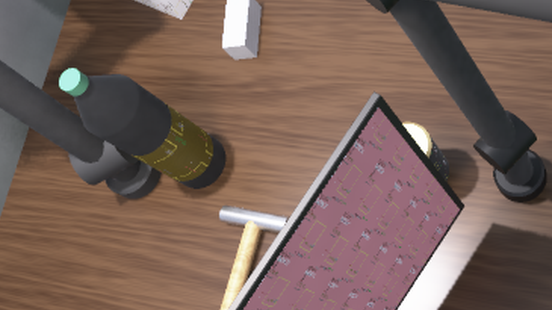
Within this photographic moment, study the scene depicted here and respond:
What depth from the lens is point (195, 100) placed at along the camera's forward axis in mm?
1338

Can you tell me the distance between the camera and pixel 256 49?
4.315ft

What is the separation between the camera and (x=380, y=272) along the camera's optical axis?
2.930ft

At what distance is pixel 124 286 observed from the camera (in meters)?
1.275

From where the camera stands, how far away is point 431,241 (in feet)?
3.185

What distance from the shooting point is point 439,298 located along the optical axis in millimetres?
1052

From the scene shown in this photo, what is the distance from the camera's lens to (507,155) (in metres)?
0.910

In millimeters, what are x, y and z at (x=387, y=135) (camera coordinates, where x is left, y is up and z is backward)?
(-106, 19, -747)

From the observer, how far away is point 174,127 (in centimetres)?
115.0

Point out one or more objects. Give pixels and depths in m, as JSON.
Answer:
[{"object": "bottle", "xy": [145, 127], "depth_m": 1.100}]
